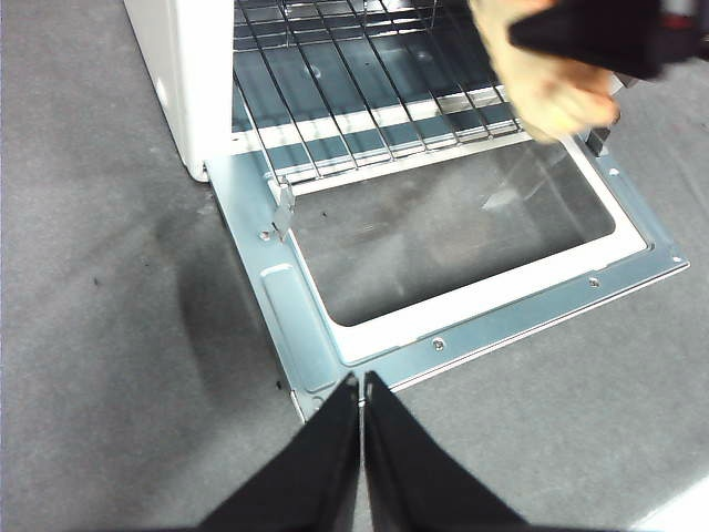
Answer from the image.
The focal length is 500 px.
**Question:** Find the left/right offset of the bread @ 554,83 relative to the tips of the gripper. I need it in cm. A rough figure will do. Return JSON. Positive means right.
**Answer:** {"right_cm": 10}

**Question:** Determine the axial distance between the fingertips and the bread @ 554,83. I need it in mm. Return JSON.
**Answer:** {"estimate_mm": 182}

